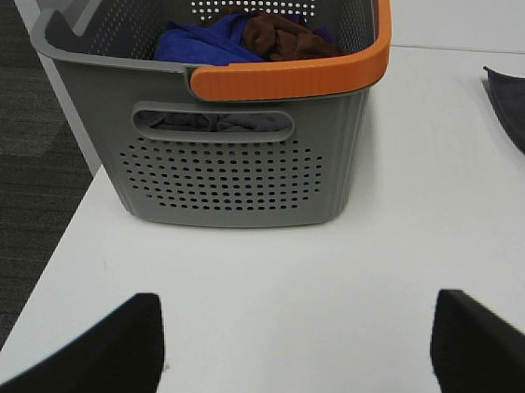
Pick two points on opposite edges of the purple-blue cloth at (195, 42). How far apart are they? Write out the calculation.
Real span ≈ 10.6 cm
Edges: (156, 46), (242, 38)
Span in pixels = √((242 − 156)² + (46 − 38)²) = 86 px
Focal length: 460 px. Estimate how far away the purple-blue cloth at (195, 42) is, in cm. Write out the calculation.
Distance from the camera = focal length × real span / span in pixels = 460 × 10.6 / 86 = 56.7 cm
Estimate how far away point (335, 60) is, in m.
0.312
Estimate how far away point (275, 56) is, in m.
0.575
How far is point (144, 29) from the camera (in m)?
0.556
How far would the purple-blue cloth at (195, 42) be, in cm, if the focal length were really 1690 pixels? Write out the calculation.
Distance from the camera = focal length × real span / span in pixels = 1690 × 10.6 / 86 = 208.3 cm
